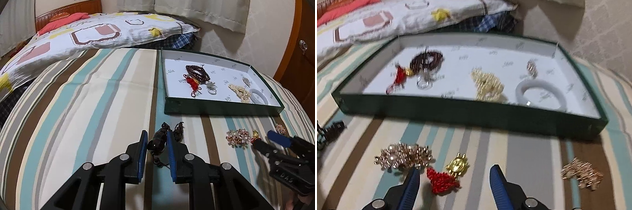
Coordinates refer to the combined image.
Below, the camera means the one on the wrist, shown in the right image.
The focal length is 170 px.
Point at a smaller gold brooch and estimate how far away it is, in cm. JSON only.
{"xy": [582, 175], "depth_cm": 12.0}
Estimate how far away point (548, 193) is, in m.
0.12
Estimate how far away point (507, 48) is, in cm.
28.6
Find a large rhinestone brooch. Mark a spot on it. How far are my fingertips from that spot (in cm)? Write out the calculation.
Where the fingertips would meet: at (454, 175), depth ~ 12.9 cm
Large rhinestone brooch: at (404, 159), depth ~ 13.6 cm
Forward = object depth - fingertip depth = 13.6 - 12.9 = 0.7 cm
Right of the fingertips ~ -4.2 cm
Down from the fingertips ~ -1.1 cm
Total distance = sqrt(forward**2 + right**2 + down**2) = sqrt(0.7**2 + (-4.2)**2 + (-1.1)**2) = 4.4 cm
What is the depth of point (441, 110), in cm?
16.0
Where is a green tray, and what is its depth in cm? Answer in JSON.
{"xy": [465, 117], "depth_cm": 16.0}
